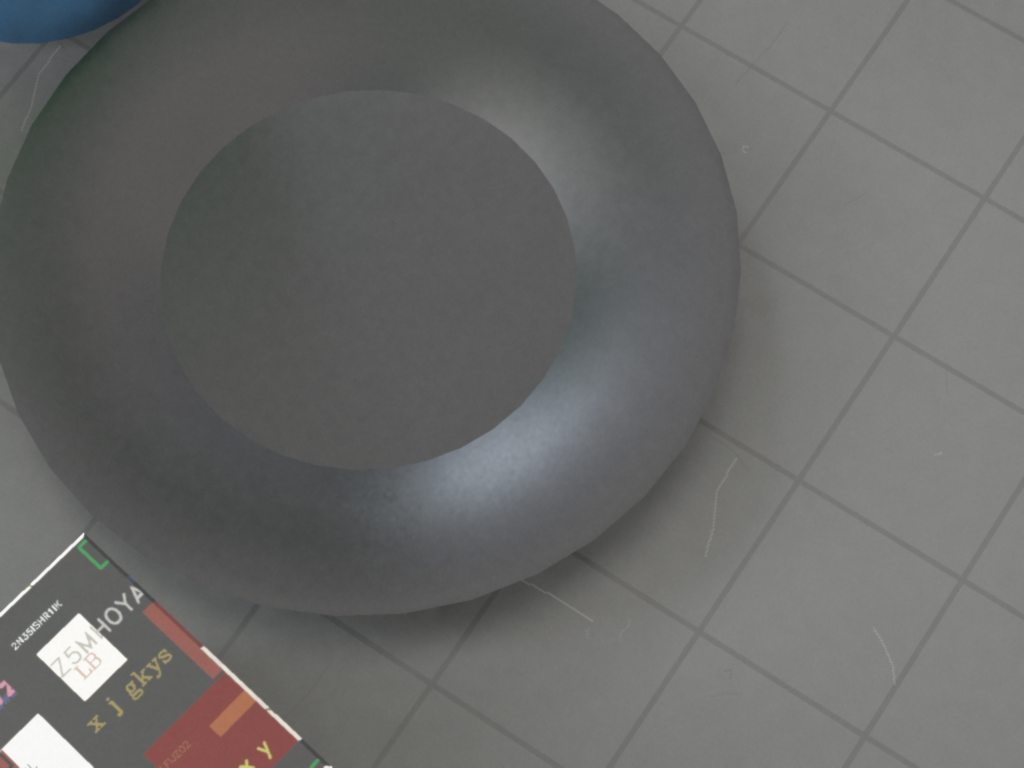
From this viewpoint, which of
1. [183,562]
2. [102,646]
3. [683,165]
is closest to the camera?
[102,646]

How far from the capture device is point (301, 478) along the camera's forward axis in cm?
53.7

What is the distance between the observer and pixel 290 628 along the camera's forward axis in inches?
20.88

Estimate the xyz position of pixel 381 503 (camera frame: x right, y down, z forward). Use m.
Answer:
(-0.029, 0.027, 0.532)

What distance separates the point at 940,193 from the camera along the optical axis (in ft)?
1.865

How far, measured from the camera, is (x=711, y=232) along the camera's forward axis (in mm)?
550

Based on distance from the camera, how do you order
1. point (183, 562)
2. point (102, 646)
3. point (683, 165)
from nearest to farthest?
point (102, 646), point (183, 562), point (683, 165)

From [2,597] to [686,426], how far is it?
15.7 cm

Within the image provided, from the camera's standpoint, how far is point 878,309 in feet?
1.829

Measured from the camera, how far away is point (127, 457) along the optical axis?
1.748ft

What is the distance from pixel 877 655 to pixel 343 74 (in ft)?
0.613

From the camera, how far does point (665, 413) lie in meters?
0.534

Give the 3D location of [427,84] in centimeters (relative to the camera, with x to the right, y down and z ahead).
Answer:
(-2.0, -7.2, 57.5)

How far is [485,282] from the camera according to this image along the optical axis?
55.7 cm

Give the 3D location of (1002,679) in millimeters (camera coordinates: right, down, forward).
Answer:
(107, 65, 524)

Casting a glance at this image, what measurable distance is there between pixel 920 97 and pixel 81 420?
0.214m

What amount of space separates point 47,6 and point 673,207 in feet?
0.515

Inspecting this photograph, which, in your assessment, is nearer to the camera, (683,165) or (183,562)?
(183,562)

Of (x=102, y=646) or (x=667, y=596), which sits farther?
(x=667, y=596)

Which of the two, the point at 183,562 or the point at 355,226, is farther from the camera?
the point at 355,226

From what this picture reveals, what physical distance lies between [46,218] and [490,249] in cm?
10.3

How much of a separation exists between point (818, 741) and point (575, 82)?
16.5 cm

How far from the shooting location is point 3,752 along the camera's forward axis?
44.2cm
